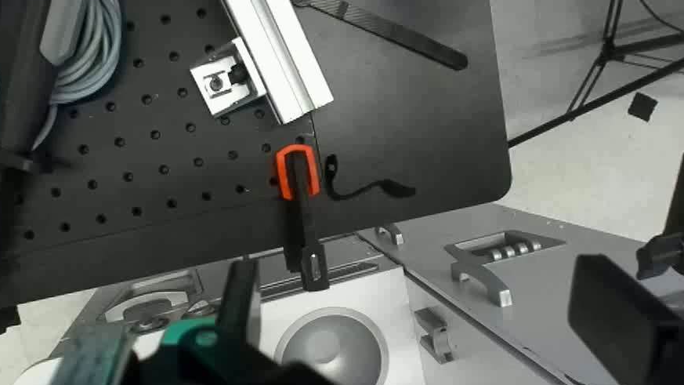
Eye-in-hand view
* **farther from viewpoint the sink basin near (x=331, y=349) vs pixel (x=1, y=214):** sink basin near (x=331, y=349)
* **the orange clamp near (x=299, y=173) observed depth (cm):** 43
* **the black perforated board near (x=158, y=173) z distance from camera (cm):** 42
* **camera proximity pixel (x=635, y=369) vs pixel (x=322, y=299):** pixel (x=635, y=369)
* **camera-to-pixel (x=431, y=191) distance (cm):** 47
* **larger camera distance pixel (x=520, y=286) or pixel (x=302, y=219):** pixel (x=520, y=286)
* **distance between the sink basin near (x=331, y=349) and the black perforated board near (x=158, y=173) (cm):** 47
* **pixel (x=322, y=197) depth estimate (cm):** 45
